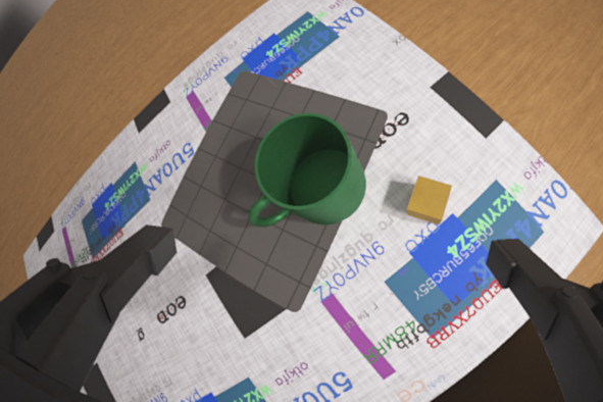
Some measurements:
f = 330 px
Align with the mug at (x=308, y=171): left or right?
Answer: Left.
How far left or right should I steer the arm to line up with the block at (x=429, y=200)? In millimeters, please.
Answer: 91 millimeters to the right.
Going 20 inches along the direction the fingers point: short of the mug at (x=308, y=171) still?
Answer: No.
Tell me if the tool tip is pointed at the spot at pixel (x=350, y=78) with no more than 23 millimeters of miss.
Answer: No.
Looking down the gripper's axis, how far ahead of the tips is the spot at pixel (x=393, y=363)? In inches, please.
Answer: About 5.7 inches.
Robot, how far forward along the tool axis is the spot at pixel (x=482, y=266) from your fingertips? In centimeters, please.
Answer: About 18.3 centimeters.
